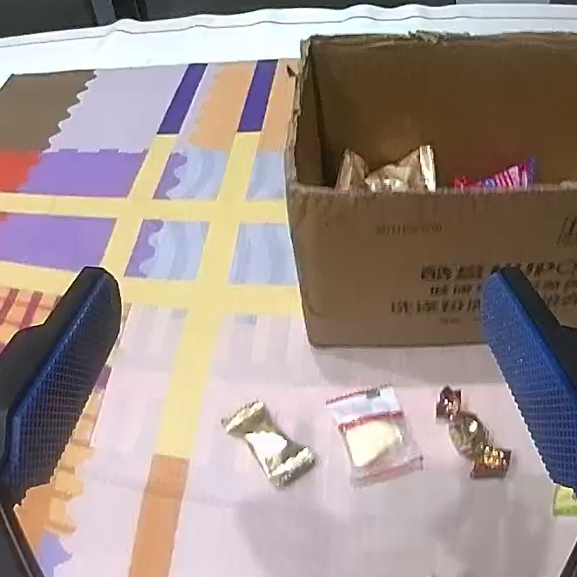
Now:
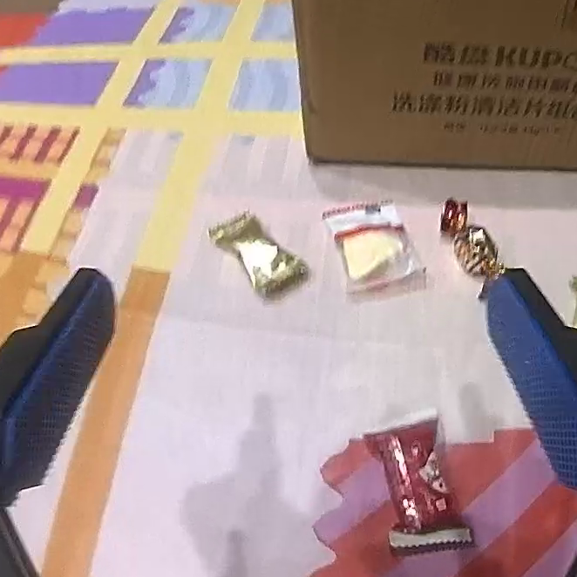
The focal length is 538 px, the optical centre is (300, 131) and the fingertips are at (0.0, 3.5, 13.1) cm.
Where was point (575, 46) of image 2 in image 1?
[568, 256]
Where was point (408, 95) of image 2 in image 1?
[405, 302]
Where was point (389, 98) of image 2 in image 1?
[387, 305]
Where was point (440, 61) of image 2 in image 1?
[437, 278]
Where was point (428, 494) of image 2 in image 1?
out of view
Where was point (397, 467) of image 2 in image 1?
out of view
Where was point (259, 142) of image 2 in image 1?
[261, 322]
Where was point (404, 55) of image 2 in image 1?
[402, 276]
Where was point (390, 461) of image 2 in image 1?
out of view
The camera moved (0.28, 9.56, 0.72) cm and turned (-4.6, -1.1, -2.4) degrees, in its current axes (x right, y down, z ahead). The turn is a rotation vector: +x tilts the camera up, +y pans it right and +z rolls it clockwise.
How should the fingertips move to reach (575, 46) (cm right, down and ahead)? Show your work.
In image 1: (568, 256)
Lens distortion: too large to triangulate
Depth: about 24.8 cm
Right of the camera: about 14.1 cm
Down from the camera: about -4.3 cm
From the fingertips = (right, down, depth) - fingertips = (14.1, -4.3, 24.8) - (0.0, 3.5, 13.1) = (14.1, -7.8, 11.7) cm
If I closed now, would that point be between the fingertips? no
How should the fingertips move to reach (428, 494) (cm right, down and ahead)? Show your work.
In image 1: out of view, so can't triangulate
Depth: about 17.7 cm
Right of the camera: about 5.2 cm
Down from the camera: about 14.7 cm
From the fingertips = (right, down, depth) - fingertips = (5.2, 14.7, 17.7) - (0.0, 3.5, 13.1) = (5.2, 11.2, 4.6) cm
If I closed now, would that point be between the fingertips? no
